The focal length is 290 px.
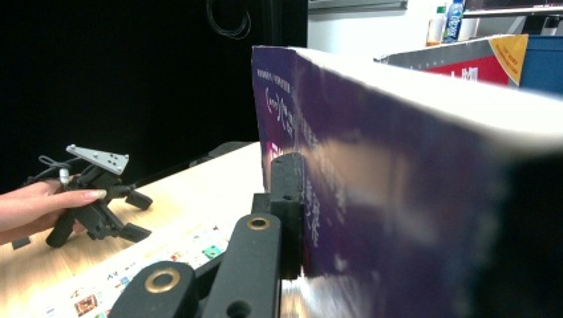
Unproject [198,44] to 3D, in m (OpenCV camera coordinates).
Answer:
(-0.419, -0.596, 1.482)

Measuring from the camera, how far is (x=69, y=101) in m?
1.172

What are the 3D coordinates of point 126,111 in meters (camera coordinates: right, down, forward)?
(-0.724, -0.226, 1.356)

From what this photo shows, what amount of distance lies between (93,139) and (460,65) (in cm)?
144.4

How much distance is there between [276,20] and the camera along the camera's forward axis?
1.530 meters

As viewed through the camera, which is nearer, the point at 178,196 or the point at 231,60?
the point at 178,196

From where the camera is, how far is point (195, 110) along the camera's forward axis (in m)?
1.624

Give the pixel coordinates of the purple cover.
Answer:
(397, 199)

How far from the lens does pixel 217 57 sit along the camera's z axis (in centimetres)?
157.5

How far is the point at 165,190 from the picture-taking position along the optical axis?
573mm

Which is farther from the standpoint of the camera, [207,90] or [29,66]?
[207,90]

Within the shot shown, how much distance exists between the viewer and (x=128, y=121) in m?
1.375

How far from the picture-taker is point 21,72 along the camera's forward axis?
103.6cm

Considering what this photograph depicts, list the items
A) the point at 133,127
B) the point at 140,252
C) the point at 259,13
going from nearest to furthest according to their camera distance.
1. the point at 140,252
2. the point at 133,127
3. the point at 259,13

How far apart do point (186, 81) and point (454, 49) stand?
1.457 metres

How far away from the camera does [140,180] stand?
1.540 metres

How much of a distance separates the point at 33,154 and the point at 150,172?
0.519m

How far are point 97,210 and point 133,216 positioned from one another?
0.104 meters
